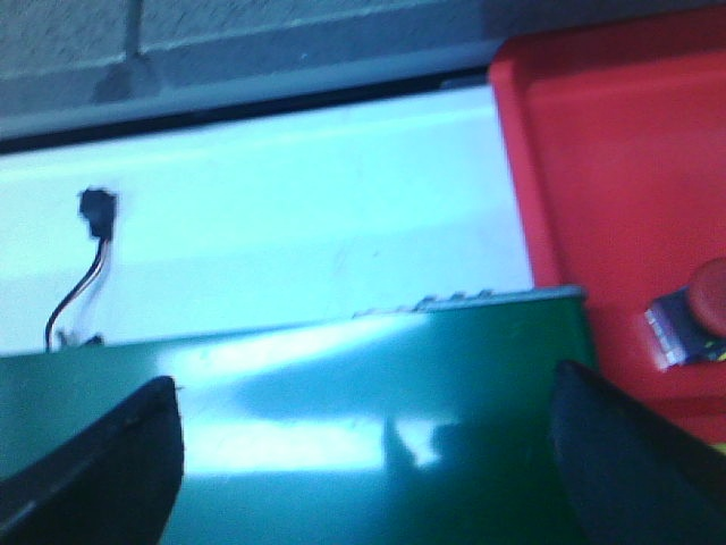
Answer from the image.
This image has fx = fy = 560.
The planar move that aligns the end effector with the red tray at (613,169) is 150 mm right and 2 mm up.
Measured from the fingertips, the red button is 194 mm away.
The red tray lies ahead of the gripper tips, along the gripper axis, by 244 mm.
